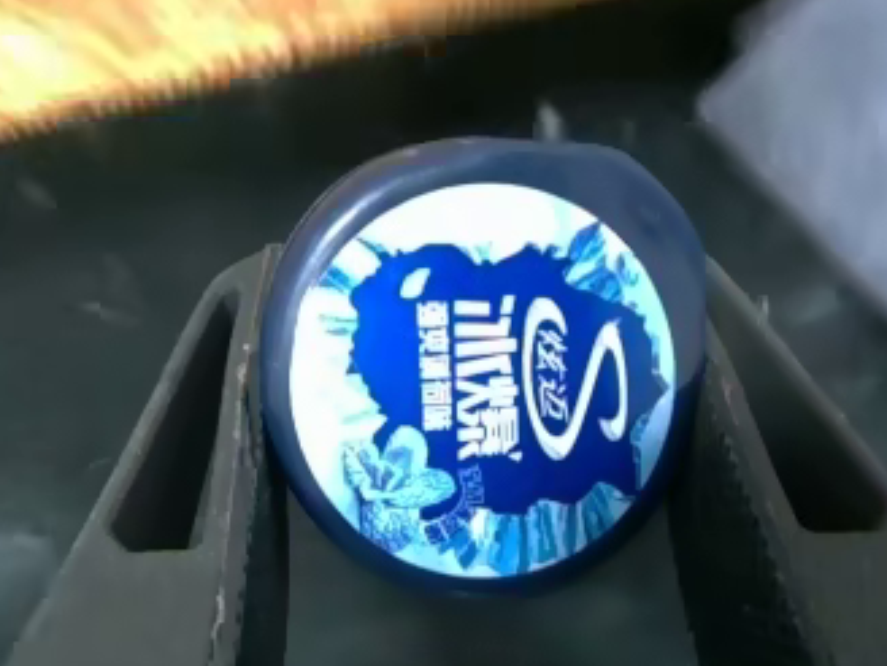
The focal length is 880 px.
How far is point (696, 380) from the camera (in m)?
0.093
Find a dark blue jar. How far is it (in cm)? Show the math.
Pixel: (485, 342)
Edges: (468, 588), (495, 142)
Size in the image = sqrt((495 - 468)^2 + (588 - 142)^2) = 447 px
Real size: about 4.6 cm
Depth = focal length * real size / size in the image = 880 * 4.6 / 447 = 9.1 cm
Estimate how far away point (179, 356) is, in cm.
10.1
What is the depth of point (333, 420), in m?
0.089
